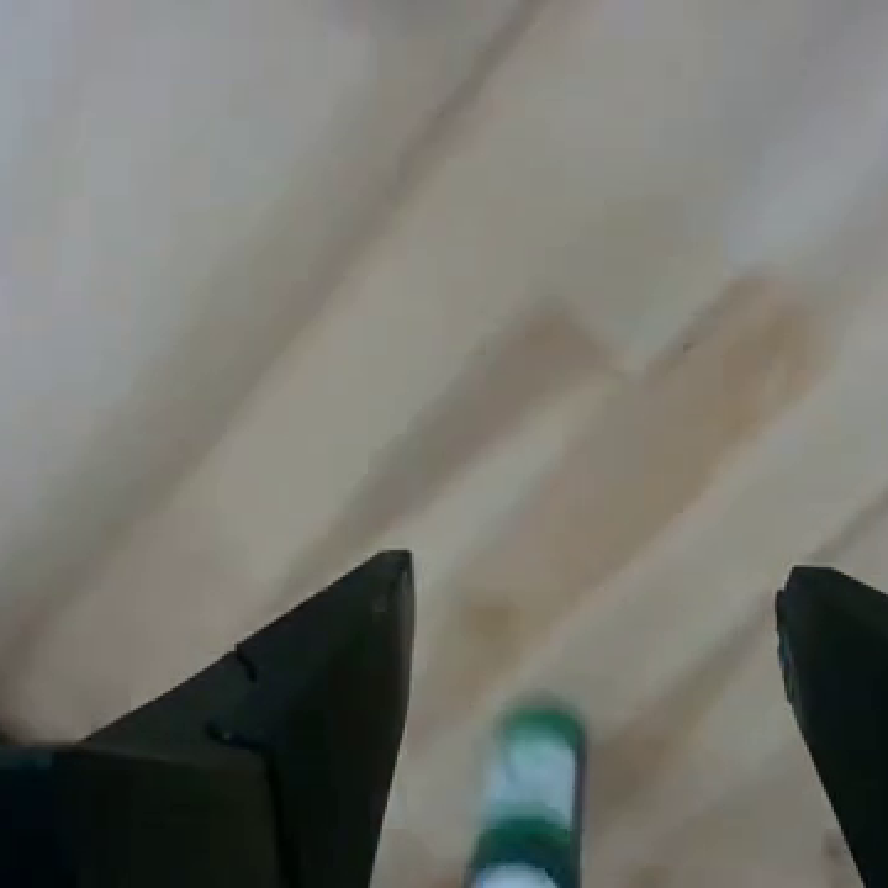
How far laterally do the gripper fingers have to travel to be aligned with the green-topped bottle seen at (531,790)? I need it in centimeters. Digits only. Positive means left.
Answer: +1.1
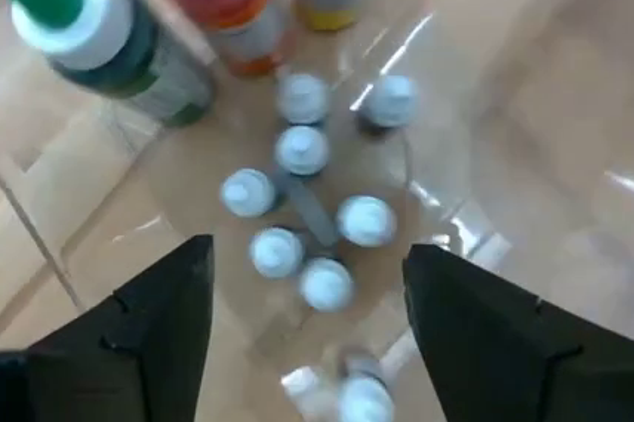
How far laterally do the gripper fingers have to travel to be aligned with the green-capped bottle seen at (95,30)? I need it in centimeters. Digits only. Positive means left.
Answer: +5.5
